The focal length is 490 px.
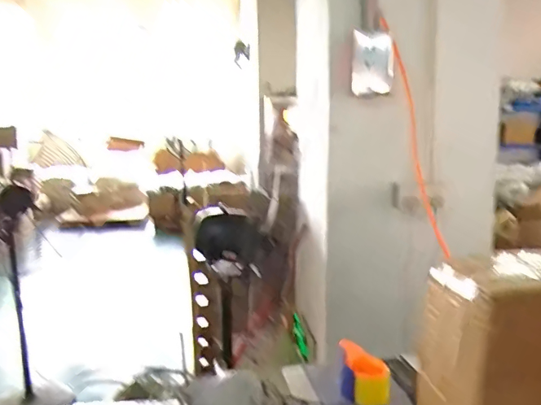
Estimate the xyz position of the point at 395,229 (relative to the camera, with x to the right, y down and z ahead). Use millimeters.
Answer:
(451, 98, 1771)

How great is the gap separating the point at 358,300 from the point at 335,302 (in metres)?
0.086

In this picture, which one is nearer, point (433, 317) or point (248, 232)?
point (433, 317)

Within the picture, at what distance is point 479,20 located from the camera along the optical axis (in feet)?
5.004

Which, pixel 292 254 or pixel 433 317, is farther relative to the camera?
pixel 292 254

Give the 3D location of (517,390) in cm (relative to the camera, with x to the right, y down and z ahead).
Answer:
(45.9, 35.0, 91.1)

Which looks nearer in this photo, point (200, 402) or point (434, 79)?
point (200, 402)

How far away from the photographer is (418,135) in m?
1.625

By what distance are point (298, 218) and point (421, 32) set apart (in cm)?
88.3

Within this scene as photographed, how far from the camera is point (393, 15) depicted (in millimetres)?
1578

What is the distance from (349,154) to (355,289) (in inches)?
20.60

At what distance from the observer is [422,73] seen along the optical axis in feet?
5.247

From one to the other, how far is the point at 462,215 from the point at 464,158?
200mm

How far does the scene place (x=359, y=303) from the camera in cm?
184.5

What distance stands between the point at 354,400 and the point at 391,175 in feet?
2.908

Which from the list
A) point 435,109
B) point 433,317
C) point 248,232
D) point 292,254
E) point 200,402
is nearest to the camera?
point 433,317

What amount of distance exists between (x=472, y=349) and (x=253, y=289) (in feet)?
3.235

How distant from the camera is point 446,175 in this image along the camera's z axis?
5.429ft

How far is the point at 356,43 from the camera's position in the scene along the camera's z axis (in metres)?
1.534

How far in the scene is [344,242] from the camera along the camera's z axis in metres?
1.775

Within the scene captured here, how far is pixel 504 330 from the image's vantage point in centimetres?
89.5

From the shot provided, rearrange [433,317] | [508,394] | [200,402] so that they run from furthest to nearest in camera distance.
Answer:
[200,402]
[508,394]
[433,317]

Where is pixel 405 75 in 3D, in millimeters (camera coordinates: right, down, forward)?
(437, -413, 1592)
